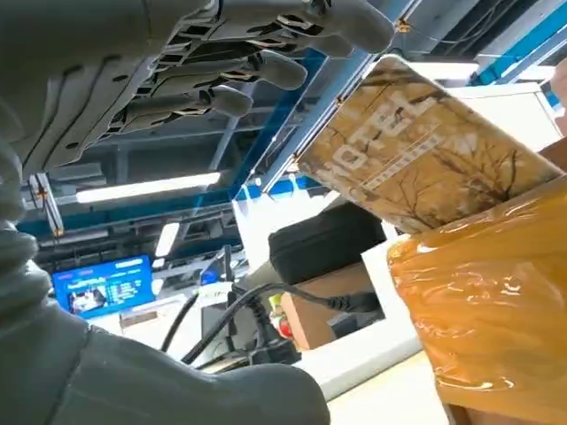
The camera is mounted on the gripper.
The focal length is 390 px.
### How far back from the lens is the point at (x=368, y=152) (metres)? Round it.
0.10

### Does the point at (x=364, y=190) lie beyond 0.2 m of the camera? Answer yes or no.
no

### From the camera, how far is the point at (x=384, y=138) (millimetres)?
94

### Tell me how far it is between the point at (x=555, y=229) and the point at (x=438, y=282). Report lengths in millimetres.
38

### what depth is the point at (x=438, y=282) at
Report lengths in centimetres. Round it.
11

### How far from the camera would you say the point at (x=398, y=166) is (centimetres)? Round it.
10

